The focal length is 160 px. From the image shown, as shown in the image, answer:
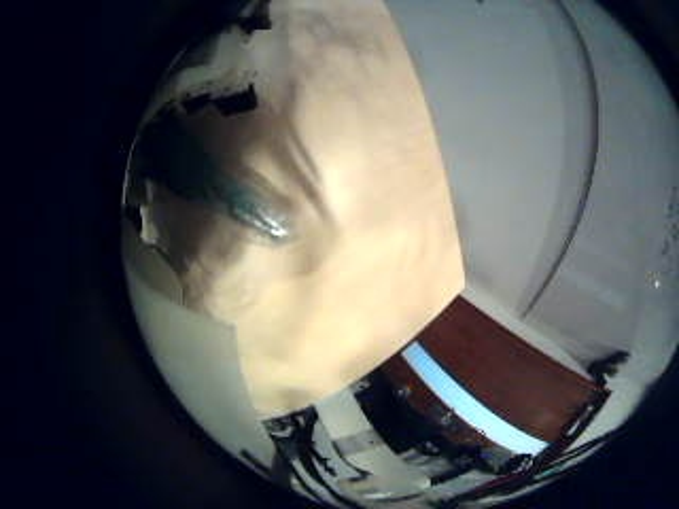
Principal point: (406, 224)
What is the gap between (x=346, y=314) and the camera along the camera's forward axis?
0.420 feet

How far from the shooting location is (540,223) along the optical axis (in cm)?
52.0

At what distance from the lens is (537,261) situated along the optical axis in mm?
621

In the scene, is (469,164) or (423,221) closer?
(423,221)

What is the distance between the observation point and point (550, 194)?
0.423 meters

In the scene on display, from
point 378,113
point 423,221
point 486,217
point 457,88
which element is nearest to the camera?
point 378,113

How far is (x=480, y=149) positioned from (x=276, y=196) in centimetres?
66.1

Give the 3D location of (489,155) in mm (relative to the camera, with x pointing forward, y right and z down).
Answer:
(541, 313, -263)

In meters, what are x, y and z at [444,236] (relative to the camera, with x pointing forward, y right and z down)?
(0.173, 0.041, 0.013)

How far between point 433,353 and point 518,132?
5.217 feet

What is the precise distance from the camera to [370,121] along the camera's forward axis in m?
0.088

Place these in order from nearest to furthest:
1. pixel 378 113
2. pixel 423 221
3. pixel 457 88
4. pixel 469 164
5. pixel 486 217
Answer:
pixel 378 113
pixel 423 221
pixel 457 88
pixel 469 164
pixel 486 217

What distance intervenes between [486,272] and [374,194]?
115.9 cm

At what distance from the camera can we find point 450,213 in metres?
0.166

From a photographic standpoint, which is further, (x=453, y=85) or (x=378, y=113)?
(x=453, y=85)

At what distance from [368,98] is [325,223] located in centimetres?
8.4

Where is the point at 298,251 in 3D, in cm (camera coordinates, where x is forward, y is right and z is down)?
(8.8, -7.0, 1.7)

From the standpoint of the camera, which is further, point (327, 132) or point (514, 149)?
point (514, 149)

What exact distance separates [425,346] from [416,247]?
151.0 cm

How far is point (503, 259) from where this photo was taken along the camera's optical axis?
823 mm

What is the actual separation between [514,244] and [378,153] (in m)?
0.831

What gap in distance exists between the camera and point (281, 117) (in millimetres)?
58

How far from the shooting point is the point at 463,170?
0.694 meters
